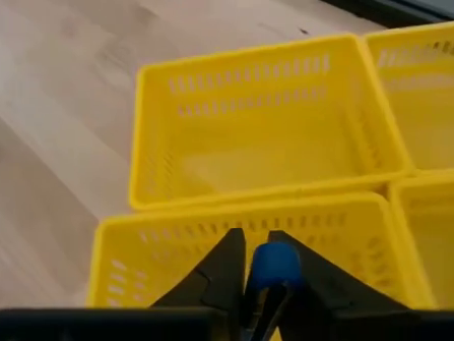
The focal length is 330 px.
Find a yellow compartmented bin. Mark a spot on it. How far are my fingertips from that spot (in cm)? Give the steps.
Where the fingertips would meet: at (254, 240), depth ≈ 10.9 cm
Yellow compartmented bin: at (264, 123), depth ≈ 27.1 cm
Ahead = object depth - fingertip depth = 27.1 - 10.9 = 16.2 cm
Right of the fingertips ≈ 2.4 cm
Down from the fingertips ≈ -6.8 cm
Straight-line distance = √(ahead² + right² + down²) = √(16.2² + 2.4² + (-6.8)²) = 17.7 cm
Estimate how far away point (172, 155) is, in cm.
25.8
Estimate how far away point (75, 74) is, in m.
0.329
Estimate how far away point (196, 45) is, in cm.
32.8
